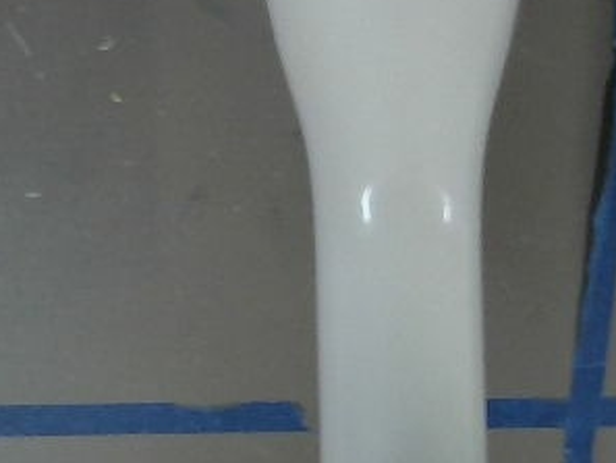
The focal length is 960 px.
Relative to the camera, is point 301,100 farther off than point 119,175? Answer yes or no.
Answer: No
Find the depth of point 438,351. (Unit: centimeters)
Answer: About 12.9 cm
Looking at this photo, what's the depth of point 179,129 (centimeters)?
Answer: About 25.4 cm
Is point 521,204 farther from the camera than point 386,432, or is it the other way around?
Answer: Point 521,204
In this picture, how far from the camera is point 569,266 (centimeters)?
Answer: About 26.5 cm
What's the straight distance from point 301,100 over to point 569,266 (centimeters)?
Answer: About 15.2 cm
